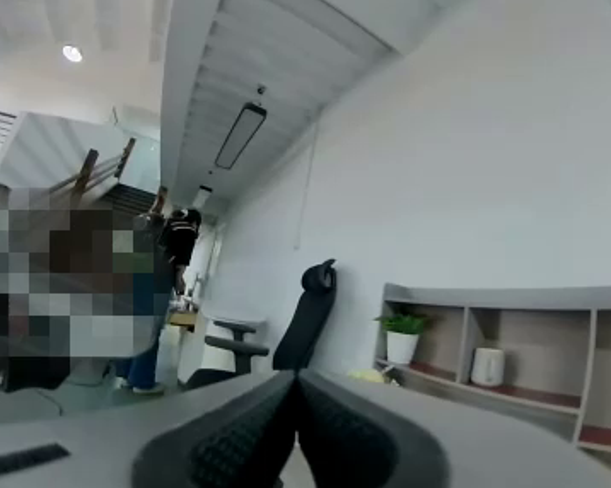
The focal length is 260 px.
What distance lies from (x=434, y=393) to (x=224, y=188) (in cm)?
409.5

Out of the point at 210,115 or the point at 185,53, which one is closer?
the point at 185,53

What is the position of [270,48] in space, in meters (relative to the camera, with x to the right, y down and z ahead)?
(-0.248, -1.470, 1.652)

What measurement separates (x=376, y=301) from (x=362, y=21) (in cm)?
151.4

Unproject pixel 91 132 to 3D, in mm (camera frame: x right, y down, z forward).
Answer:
(-3587, -1902, 3343)

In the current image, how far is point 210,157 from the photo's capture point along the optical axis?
3.308 m

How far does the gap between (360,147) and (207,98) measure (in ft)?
5.643

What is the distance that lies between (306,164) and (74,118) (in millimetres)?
3624

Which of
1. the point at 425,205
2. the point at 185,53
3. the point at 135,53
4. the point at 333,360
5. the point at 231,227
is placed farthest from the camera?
the point at 231,227

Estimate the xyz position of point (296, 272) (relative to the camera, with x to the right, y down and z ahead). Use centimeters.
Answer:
(-6.4, 19.7, 178.4)

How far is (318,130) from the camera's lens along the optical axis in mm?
2162

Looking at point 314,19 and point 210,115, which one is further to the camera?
point 210,115

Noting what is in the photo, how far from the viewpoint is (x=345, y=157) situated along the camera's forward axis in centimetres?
163.6

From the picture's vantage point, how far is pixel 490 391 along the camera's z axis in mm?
492

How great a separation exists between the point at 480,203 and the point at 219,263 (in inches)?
162.05

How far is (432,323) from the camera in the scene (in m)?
0.820

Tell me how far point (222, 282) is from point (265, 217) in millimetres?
1545

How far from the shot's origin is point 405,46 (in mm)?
1288

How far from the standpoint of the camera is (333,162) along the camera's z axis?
5.774 feet

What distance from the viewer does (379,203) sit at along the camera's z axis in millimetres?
1237

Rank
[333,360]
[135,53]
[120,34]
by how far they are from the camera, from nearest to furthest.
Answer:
[333,360], [120,34], [135,53]

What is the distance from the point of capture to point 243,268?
2920 millimetres

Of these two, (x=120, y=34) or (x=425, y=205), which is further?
(x=120, y=34)
